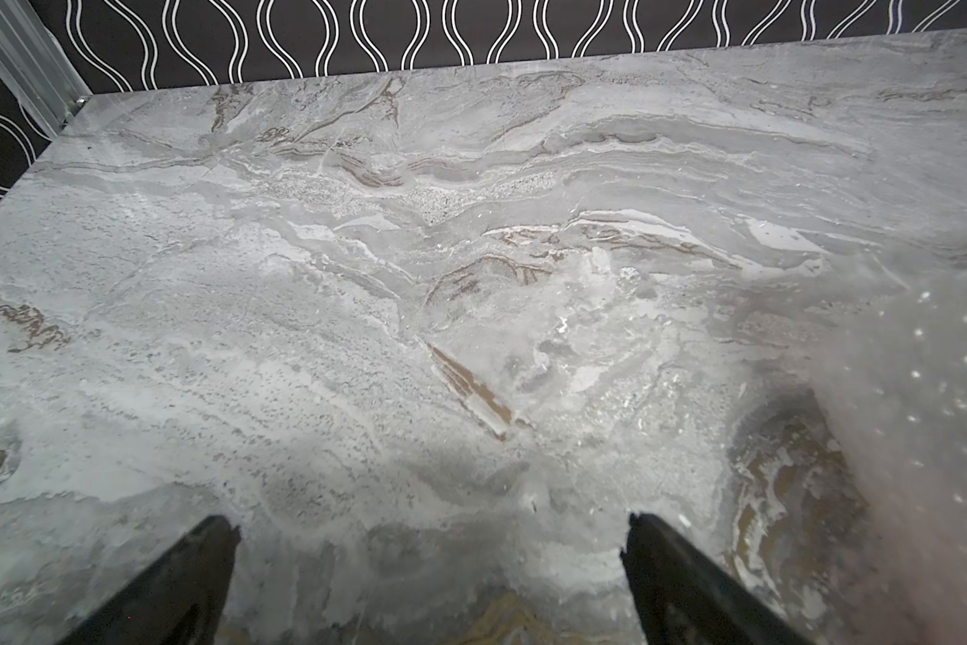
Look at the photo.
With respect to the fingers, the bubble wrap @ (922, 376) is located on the right.
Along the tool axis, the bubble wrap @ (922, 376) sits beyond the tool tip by 0.077 meters.
